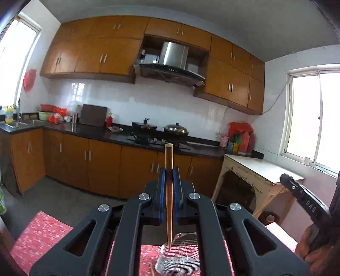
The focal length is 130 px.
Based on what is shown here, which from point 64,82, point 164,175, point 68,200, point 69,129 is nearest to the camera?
point 164,175

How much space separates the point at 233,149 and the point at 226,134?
0.901 feet

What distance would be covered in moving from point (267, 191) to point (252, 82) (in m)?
1.644

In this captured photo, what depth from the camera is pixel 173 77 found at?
155.4cm

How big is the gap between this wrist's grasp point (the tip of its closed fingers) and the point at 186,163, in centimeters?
130.8

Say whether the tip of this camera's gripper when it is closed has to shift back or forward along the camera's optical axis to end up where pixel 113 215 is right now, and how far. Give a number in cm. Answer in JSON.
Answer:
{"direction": "back", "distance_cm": 6.6}

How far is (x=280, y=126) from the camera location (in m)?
1.339

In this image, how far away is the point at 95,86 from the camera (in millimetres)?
1609

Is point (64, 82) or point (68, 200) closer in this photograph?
point (68, 200)

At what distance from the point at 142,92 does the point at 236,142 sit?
5.269ft

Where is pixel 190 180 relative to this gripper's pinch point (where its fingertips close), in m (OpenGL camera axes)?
(0.238, -0.468, -1.327)

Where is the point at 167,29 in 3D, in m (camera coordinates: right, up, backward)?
(-0.030, 1.417, -1.284)

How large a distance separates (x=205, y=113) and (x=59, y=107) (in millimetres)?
2395

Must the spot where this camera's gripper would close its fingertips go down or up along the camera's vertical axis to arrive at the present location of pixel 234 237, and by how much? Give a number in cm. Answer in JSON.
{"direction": "down", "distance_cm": 1.7}

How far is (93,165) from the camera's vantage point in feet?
4.066

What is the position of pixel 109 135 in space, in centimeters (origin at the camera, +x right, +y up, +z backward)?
(-67.3, 2.5, -134.7)

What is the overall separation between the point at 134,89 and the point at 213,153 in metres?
1.361

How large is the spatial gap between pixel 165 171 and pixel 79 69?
1804 mm

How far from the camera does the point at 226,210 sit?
6.7 centimetres

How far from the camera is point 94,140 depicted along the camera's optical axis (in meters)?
1.199

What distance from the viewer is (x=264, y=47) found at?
125.3 cm

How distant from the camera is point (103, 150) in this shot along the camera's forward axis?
48.49 inches

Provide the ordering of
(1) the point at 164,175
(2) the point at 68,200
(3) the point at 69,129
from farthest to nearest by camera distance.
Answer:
(3) the point at 69,129 → (2) the point at 68,200 → (1) the point at 164,175

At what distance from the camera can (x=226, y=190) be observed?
4.137ft

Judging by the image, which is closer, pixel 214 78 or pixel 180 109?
pixel 214 78

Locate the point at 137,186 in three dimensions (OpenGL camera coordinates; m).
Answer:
(-0.360, -0.537, -1.367)
